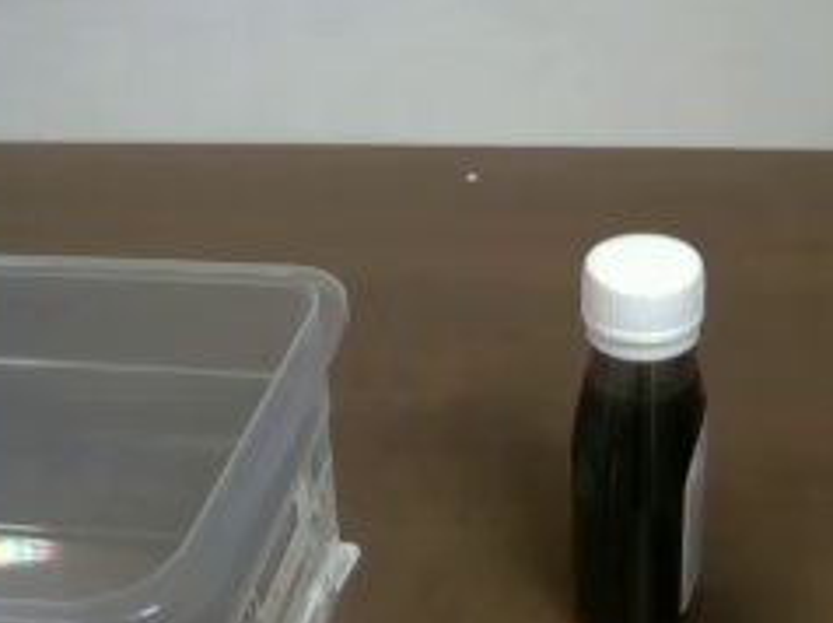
<question>Using the usual image convention with the origin at the top-left corner, which has a smaller row index: the white cap @ (638, 267) or the dark bottle @ (638, 418)?</question>
<answer>The white cap.</answer>
<question>Suppose the dark bottle @ (638, 418) gets flicked horizontally so it leaves the picture as soon as possible. Does it go right or left?</question>
<answer>Right.</answer>
